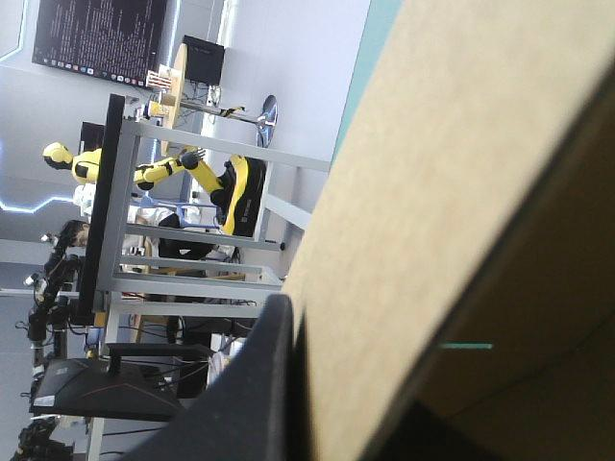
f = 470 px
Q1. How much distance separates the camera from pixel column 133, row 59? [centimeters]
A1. Its depth is about 452.6 cm.

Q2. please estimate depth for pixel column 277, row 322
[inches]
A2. Roughly 3.9 in.

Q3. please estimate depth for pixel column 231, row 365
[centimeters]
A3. Close to 8.5 cm.

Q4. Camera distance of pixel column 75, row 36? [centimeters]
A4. Roughly 435.9 cm.

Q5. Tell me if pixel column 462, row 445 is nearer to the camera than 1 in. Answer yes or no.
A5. No.

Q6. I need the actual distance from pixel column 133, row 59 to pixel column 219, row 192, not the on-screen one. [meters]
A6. Around 2.276 m.

